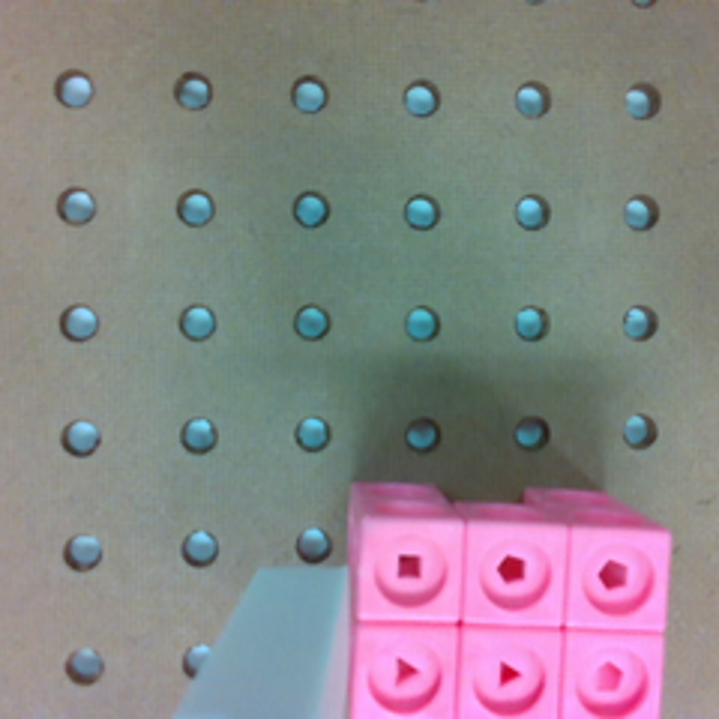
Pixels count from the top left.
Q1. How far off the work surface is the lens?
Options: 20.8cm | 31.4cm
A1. 20.8cm

